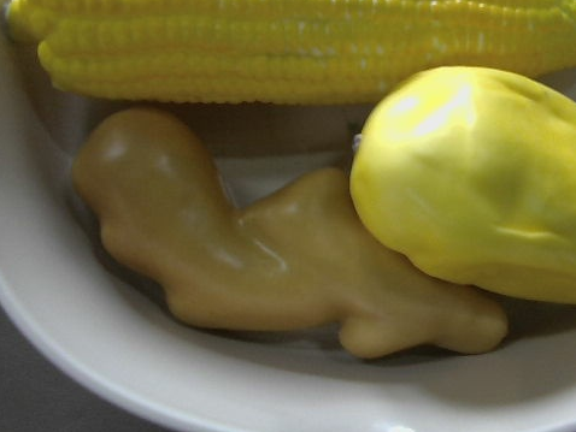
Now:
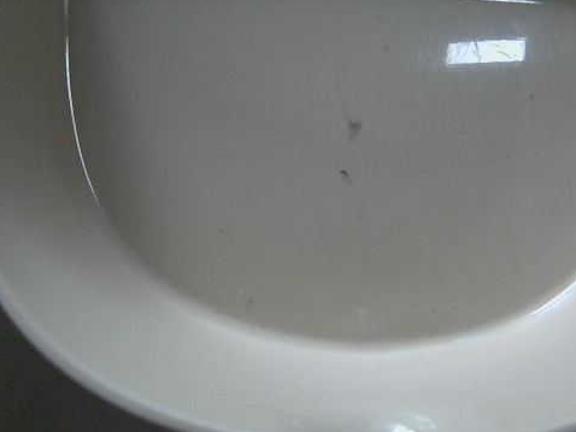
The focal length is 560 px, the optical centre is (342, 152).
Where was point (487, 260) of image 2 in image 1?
out of view
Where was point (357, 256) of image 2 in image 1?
out of view
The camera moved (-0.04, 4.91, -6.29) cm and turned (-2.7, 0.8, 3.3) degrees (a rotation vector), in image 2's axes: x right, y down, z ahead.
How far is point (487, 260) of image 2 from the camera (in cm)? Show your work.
In image 1: out of view, so can't triangulate
Estimated depth ≈ 24.4 cm
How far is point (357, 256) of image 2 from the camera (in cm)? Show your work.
In image 1: out of view, so can't triangulate
Estimated depth ≈ 24.0 cm
